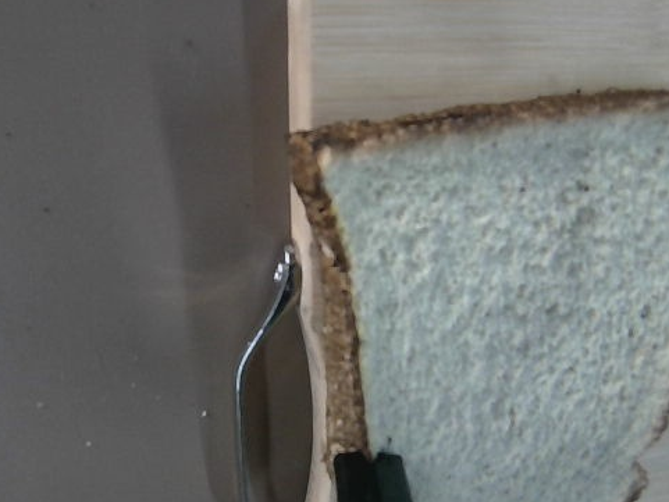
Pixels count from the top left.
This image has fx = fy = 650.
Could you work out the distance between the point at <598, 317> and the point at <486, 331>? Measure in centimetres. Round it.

3

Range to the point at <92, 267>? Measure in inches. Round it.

6

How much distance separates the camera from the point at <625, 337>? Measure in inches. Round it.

7

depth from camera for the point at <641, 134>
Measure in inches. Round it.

6

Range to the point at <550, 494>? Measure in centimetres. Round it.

18

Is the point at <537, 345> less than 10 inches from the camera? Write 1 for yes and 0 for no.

1

